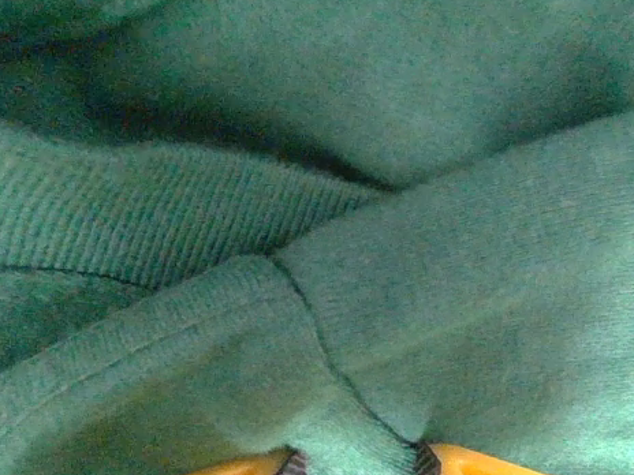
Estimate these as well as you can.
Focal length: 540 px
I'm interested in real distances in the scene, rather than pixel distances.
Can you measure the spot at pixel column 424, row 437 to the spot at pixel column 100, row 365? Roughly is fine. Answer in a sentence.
From the spot at pixel column 424, row 437 to the spot at pixel column 100, row 365 it is 5 cm.
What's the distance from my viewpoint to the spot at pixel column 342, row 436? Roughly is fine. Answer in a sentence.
In this image, the depth of the spot at pixel column 342, row 436 is roughly 8 cm.
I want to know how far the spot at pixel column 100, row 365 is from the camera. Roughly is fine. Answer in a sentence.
Relative to the camera, the spot at pixel column 100, row 365 sits at a depth of 7 cm.
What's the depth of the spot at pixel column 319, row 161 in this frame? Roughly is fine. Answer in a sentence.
From the lens, the spot at pixel column 319, row 161 is about 7 cm away.
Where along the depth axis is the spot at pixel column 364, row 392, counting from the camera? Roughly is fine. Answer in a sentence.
The image puts the spot at pixel column 364, row 392 at a depth of 8 cm.
